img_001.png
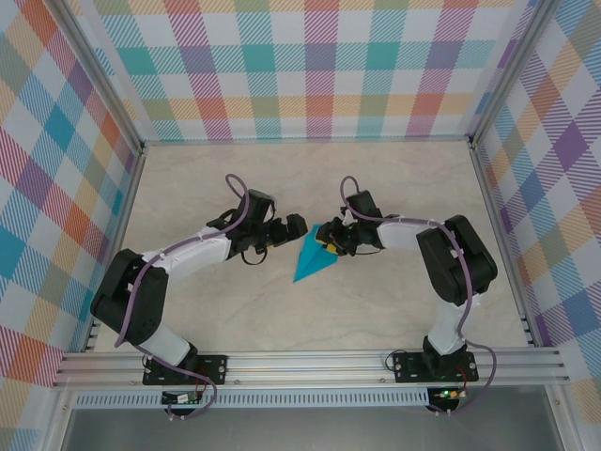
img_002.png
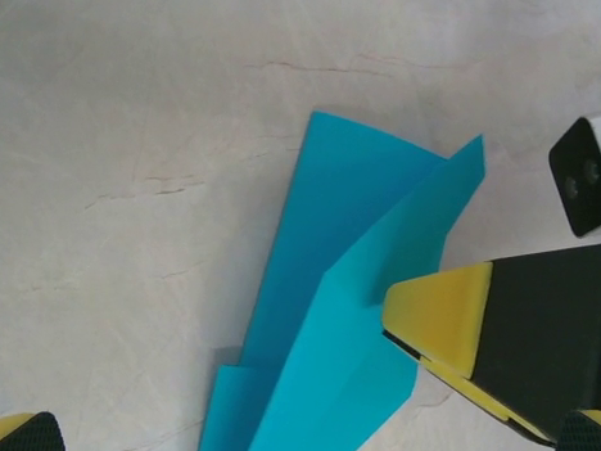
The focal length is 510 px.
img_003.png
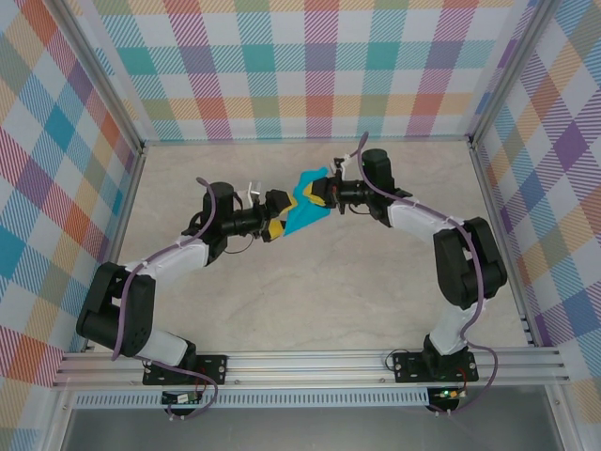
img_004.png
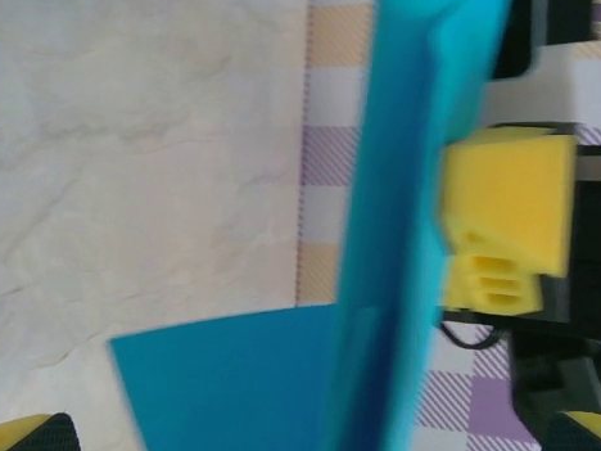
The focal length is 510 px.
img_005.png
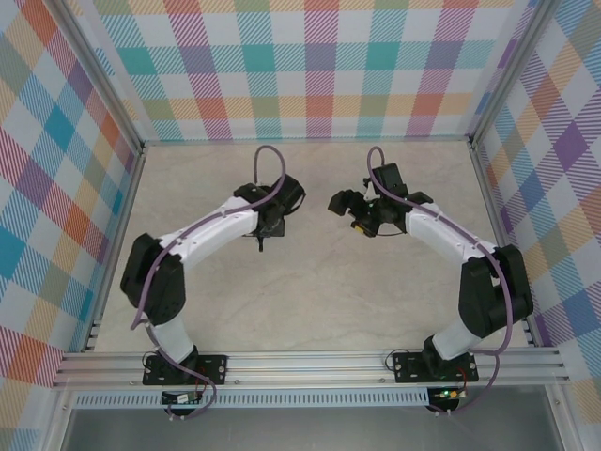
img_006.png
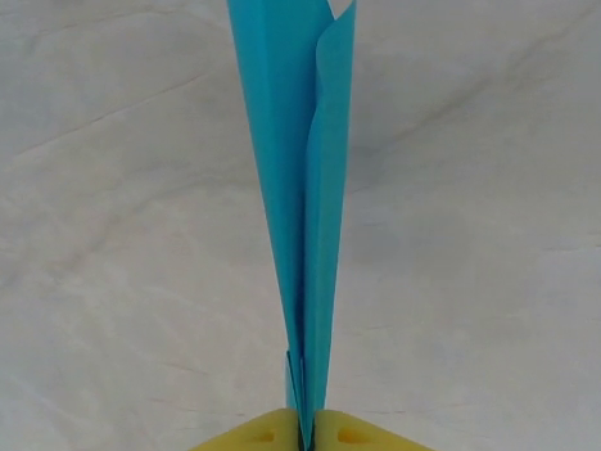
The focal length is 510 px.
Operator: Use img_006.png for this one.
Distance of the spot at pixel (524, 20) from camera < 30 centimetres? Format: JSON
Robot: {"estimate": true}
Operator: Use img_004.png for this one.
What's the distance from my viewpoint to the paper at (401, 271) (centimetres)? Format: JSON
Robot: {"estimate_cm": 9.6}
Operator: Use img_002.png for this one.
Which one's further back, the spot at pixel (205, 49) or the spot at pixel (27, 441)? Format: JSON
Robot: {"estimate": "spot at pixel (205, 49)"}
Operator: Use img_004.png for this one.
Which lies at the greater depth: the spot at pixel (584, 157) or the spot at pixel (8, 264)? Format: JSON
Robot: {"estimate": "spot at pixel (8, 264)"}
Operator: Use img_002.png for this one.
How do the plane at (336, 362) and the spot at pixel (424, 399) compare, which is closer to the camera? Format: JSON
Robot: {"estimate": "plane at (336, 362)"}
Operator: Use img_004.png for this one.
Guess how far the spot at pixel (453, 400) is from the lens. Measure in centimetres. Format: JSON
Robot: {"estimate_cm": 69.5}
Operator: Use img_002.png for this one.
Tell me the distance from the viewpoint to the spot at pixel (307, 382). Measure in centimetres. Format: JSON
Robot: {"estimate_cm": 18.7}
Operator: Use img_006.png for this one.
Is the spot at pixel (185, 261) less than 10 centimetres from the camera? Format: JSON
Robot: {"estimate": false}
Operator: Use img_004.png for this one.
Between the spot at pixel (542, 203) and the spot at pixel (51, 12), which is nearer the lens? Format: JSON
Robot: {"estimate": "spot at pixel (542, 203)"}
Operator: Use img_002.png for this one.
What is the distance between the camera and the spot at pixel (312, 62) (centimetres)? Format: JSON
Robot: {"estimate_cm": 20.0}
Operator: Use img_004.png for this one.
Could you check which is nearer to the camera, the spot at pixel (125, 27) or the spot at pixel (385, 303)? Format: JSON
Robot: {"estimate": "spot at pixel (385, 303)"}
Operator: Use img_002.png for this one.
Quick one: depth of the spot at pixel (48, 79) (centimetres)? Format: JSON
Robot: {"estimate_cm": 14.5}
